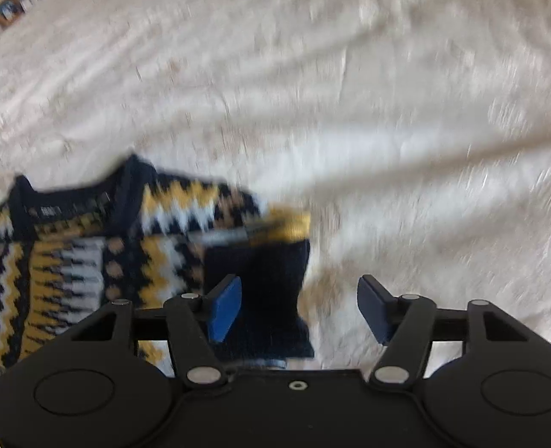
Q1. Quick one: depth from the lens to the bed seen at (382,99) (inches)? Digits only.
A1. 10.0

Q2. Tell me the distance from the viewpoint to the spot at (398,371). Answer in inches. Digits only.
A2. 2.2

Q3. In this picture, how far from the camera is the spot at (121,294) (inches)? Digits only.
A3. 7.5

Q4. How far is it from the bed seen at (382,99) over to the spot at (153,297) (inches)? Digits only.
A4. 9.5

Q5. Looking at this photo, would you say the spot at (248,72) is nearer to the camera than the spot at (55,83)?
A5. Yes.

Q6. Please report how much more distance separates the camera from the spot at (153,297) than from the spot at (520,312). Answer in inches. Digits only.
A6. 1.9

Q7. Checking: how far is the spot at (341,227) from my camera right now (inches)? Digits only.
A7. 8.0

